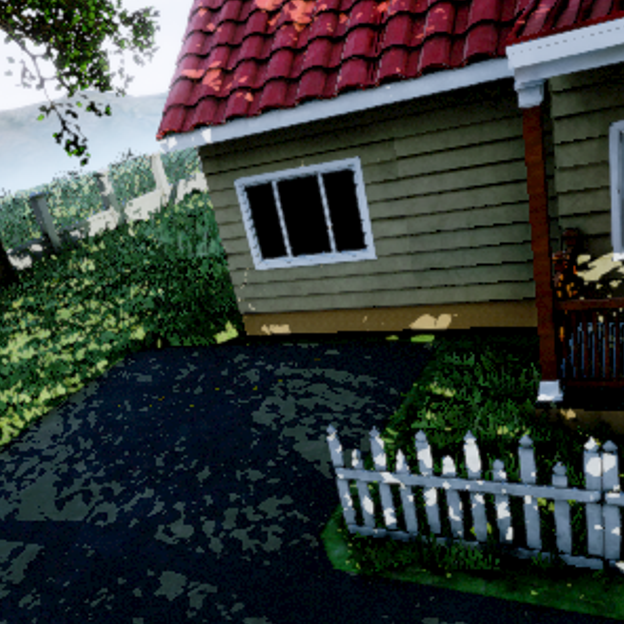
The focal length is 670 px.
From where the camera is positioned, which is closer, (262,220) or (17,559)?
(17,559)

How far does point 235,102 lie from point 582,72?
4.26 meters

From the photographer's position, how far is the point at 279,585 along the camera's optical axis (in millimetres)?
5380

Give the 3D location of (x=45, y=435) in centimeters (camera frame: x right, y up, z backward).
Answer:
(-376, -175, -902)

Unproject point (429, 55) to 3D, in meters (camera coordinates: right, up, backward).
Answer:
(1.25, 2.79, -8.07)

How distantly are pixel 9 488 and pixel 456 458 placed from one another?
5394 mm

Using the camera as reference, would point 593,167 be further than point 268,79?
No

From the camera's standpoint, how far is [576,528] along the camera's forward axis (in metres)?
5.20

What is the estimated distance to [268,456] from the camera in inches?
287

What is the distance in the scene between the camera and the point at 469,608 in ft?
15.8

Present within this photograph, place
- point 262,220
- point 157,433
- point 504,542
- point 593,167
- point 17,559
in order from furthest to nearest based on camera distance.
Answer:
1. point 262,220
2. point 157,433
3. point 593,167
4. point 17,559
5. point 504,542

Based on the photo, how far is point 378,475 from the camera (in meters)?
5.39

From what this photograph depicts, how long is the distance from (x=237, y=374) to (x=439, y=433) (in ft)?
11.5

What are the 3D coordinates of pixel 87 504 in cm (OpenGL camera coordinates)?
(-252, -217, -714)

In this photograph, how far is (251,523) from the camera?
6234 mm

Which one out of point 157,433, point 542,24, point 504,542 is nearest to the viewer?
point 504,542

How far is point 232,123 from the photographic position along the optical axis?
937 cm

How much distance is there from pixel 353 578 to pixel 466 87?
589 centimetres

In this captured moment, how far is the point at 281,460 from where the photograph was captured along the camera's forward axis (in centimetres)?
715

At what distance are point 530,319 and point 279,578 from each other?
5282mm

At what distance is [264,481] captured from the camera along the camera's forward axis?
6.85 m

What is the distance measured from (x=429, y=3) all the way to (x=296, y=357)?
4661 millimetres

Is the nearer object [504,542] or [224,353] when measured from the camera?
[504,542]
